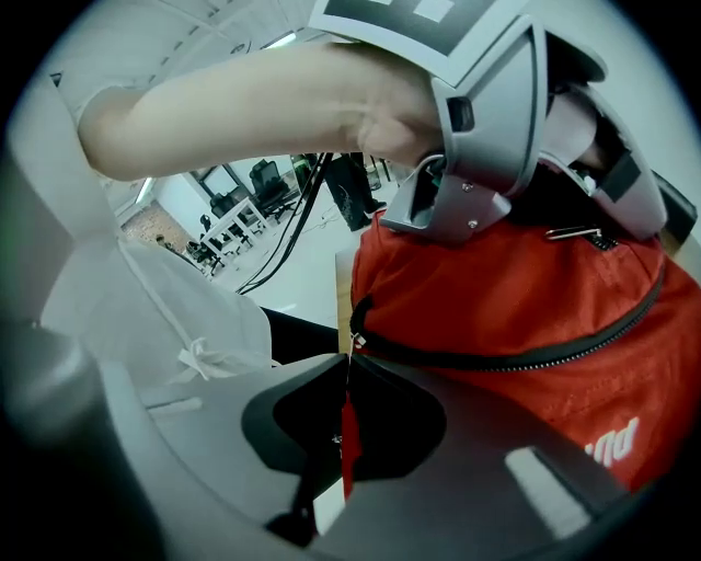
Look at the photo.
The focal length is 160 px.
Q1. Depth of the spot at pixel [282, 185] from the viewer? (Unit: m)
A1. About 3.085 metres.

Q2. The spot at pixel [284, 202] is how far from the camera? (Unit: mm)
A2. Estimated at 3136 millimetres.

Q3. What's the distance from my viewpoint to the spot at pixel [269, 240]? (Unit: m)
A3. It's roughly 2.572 metres from the lens.

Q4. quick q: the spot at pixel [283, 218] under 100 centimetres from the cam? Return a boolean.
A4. False

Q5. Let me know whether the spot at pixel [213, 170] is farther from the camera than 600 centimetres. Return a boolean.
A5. False

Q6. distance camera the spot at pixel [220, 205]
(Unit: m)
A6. 2.792 metres or so.

